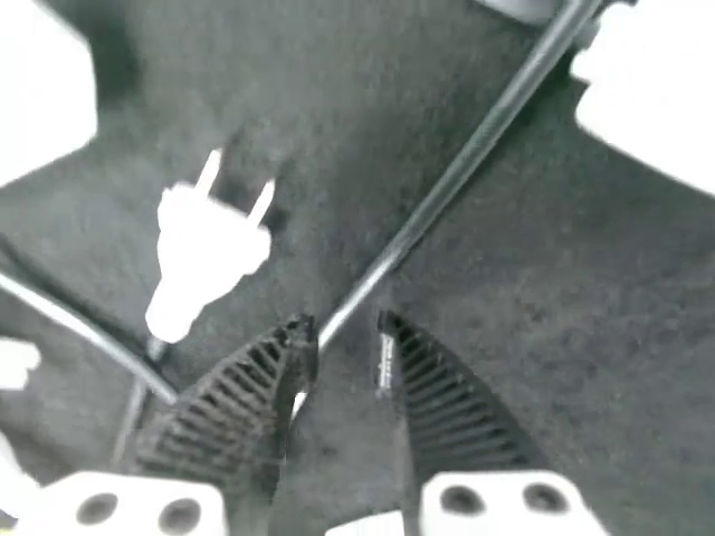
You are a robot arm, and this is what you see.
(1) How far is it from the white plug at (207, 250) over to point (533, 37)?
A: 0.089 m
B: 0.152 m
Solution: A
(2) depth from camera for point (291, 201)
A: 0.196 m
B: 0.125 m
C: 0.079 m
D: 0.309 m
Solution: B
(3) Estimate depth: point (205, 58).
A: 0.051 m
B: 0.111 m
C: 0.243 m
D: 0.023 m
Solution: B
